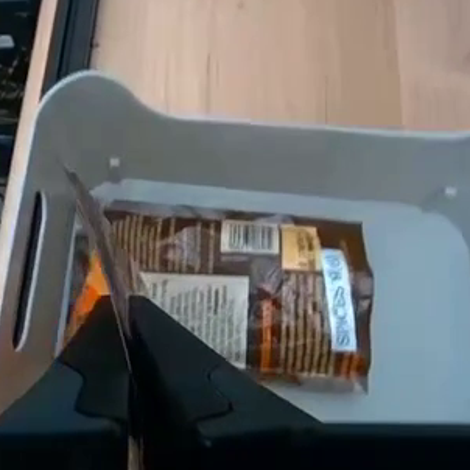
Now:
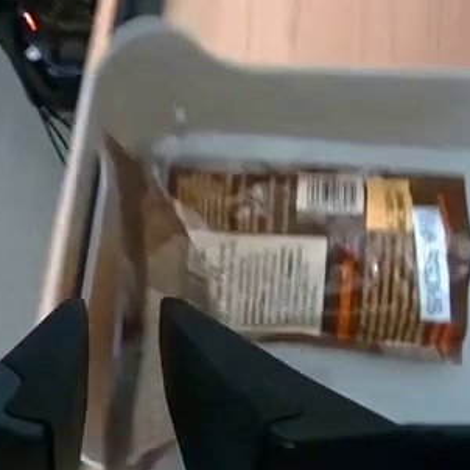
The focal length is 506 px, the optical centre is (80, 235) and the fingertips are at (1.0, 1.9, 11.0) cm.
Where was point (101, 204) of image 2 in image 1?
[40, 244]
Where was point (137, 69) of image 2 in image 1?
[77, 112]
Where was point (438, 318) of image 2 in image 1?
[346, 349]
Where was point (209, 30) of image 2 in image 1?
[134, 88]
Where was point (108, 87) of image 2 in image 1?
[49, 128]
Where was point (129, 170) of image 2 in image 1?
[67, 213]
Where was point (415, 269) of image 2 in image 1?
[325, 305]
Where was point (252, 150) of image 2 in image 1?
[180, 197]
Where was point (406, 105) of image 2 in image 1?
[309, 159]
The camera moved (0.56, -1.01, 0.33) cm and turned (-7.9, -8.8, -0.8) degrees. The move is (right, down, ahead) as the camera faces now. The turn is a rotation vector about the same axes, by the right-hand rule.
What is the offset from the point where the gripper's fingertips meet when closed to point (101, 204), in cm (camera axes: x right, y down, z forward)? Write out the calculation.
Match in image 1: (40, 244)
Lens distortion: small
Without the rotation = (40, 244) rotated by (7.9, 8.8, 0.8) degrees = (118, 174)
Shift in y = 174 - 204 = -30 px
Pixels from centre = 174 - 235 = -61 px
Depth = (focal length * move down - pixels from centre * move ahead) / shift = (506 * (-1.01) - (-61) * 0.33) / (-30) = (-511.06 - (-20.13)) / (-30) = -490.93 / (-30) = 16.4 cm
Right of the camera = (x - centre x) * depth / focal length = (101 - 80) * 16.4 / 506 = 0.7 cm
Down from the camera = (y - centre y) * depth / focal length = (204 - 235) * 16.4 / 506 = -1.0 cm
Offset = (right, down, depth) - fingertips = (0.7, -1.0, 16.4) - (1.0, 1.9, 11.0) = (-0.3, -2.9, 5.4) cm
If I closed now, would that point be between the fingertips? no
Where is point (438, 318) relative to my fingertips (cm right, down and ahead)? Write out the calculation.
Match in image 1: (346, 349)
Lens distortion: small
Without the rotation = (346, 349) rotated by (7.9, 8.8, 0.8) degrees = (446, 289)
Shift in y = 289 - 318 = -29 px
Pixels from centre = 289 - 235 = 54 px
Depth = (focal length * move down - pixels from centre * move ahead) / shift = (506 * (-1.01) - 54 * 0.33) / (-29) = (-511.06 - 17.82) / (-29) = -528.88 / (-29) = 18.2 cm
Right of the camera = (x - centre x) * depth / focal length = (438 - 80) * 18.2 / 506 = 12.9 cm
Down from the camera = (y - centre y) * depth / focal length = (318 - 235) * 18.2 / 506 = 3.0 cm
Offset = (right, down, depth) - fingertips = (12.9, 3.0, 18.2) - (1.0, 1.9, 11.0) = (11.9, 1.1, 7.2) cm
If I closed now, would that point be between the fingertips? no
